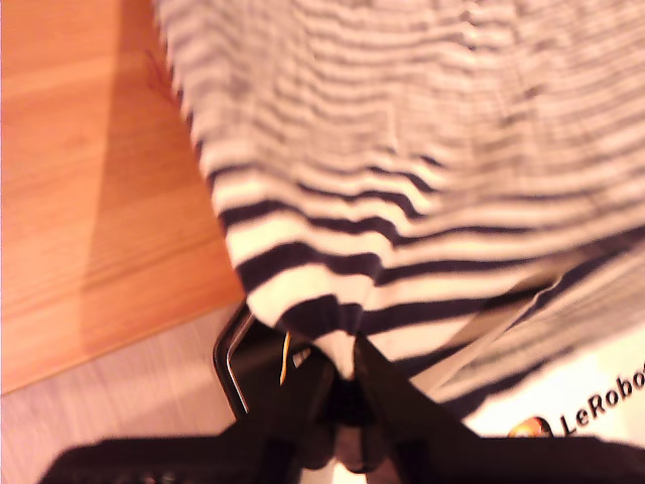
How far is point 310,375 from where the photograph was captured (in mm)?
103

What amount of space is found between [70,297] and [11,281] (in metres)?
0.034

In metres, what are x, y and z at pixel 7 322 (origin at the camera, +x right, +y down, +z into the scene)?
(-0.205, 0.045, 0.287)

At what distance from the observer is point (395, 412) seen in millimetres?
86

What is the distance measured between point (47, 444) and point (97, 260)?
12.3cm

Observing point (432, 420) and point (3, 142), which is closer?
point (432, 420)

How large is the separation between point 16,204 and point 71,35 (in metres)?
0.114

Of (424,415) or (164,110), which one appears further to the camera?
(164,110)

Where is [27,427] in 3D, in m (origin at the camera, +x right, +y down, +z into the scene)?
(-0.197, 0.113, 0.293)

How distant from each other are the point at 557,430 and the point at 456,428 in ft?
1.169

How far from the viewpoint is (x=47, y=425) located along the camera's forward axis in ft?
0.973

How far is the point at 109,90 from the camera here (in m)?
0.302

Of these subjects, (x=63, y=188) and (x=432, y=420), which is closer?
(x=432, y=420)

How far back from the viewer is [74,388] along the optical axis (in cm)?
30.1

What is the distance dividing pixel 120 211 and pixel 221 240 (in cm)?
6.7

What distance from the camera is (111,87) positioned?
30.2cm

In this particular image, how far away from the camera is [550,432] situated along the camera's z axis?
37.5 cm

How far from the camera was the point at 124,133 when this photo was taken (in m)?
0.305

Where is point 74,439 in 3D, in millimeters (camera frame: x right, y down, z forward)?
(-171, 124, 301)

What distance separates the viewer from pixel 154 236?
31.0cm

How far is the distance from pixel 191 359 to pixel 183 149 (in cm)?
14.6
